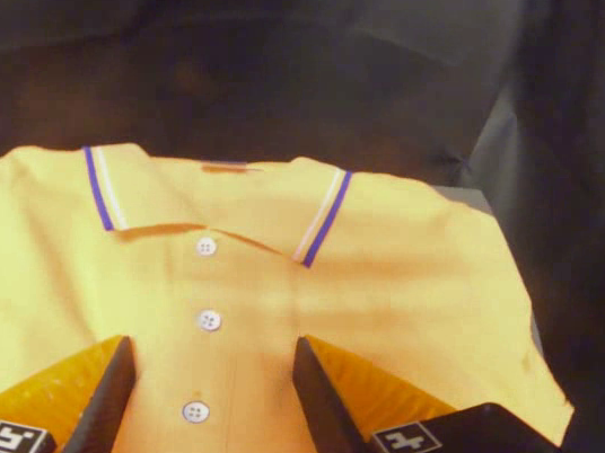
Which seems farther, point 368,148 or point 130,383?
point 368,148

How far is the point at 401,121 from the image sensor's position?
599 millimetres

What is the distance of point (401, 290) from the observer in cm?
16.8

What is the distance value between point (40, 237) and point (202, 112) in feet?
1.723

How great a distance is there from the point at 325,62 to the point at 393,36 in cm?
13.0

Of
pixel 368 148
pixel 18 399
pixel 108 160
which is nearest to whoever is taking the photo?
pixel 18 399

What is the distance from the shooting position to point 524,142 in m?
0.460

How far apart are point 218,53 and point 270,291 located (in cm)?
49.5

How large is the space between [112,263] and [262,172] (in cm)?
10.0

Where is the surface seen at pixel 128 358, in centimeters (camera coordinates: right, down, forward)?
(-5.9, 5.6, 11.1)

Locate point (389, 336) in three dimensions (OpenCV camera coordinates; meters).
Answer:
(0.041, 0.055, 0.151)

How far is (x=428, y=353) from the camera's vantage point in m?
0.148

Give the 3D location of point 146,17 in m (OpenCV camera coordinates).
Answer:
(-0.205, -0.344, 0.400)

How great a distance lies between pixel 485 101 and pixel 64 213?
1.996 ft

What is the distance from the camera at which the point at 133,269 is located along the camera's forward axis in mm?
144

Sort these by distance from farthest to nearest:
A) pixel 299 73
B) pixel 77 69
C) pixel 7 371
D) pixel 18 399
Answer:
1. pixel 299 73
2. pixel 77 69
3. pixel 7 371
4. pixel 18 399

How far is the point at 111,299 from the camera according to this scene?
0.133 meters

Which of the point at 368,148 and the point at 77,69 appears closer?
the point at 77,69

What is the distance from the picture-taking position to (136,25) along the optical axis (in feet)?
1.333

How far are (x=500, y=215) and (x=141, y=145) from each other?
26.31 inches

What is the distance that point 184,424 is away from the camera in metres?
0.104

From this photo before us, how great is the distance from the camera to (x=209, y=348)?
129mm

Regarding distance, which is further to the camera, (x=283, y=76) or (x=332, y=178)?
(x=283, y=76)
